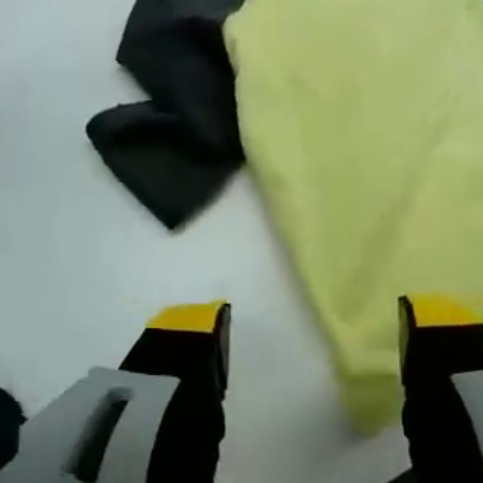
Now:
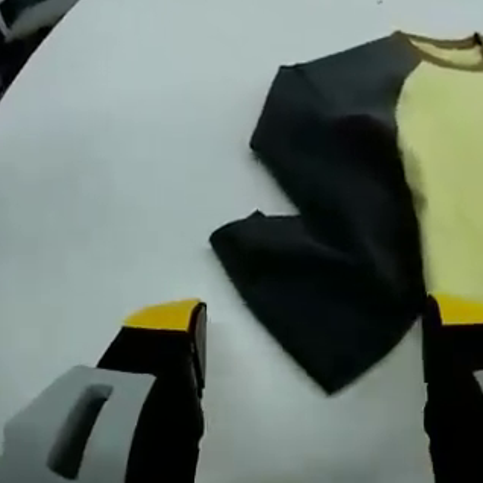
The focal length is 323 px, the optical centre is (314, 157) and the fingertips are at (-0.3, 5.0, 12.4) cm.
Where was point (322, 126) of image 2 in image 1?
[173, 34]
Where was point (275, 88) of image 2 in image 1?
[134, 13]
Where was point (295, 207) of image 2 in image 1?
[148, 95]
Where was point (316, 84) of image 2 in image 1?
[171, 2]
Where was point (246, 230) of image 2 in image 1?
[109, 118]
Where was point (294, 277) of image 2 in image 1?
[142, 143]
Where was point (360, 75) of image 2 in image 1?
out of view
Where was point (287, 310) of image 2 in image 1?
[139, 170]
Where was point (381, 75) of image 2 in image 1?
out of view
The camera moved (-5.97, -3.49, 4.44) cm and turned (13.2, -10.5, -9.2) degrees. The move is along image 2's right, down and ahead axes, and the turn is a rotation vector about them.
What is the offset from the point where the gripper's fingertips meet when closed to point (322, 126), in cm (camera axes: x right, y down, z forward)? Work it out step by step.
Match in image 1: (173, 34)
Lens distortion: too large to triangulate
Depth by eye: about 19.6 cm
Right of the camera = (x - centre x) * depth / focal length = (322 - 314) * 19.6 / 323 = 0.5 cm
Down from the camera = (y - centre y) * depth / focal length = (126 - 157) * 19.6 / 323 = -1.9 cm
Offset = (right, down, depth) - fingertips = (0.5, -1.9, 19.6) - (-0.3, 5.0, 12.4) = (0.8, -6.9, 7.2) cm
Between the fingers? no
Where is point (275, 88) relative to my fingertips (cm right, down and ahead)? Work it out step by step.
Match in image 1: (134, 13)
Lens distortion: too large to triangulate
Depth by eye: about 21.7 cm
Right of the camera = (x - centre x) * depth / focal length = (275 - 314) * 21.7 / 323 = -2.6 cm
Down from the camera = (y - centre y) * depth / focal length = (88 - 157) * 21.7 / 323 = -4.6 cm
Offset = (right, down, depth) - fingertips = (-2.6, -4.6, 21.7) - (-0.3, 5.0, 12.4) = (-2.3, -9.6, 9.3) cm
Between the fingers? no
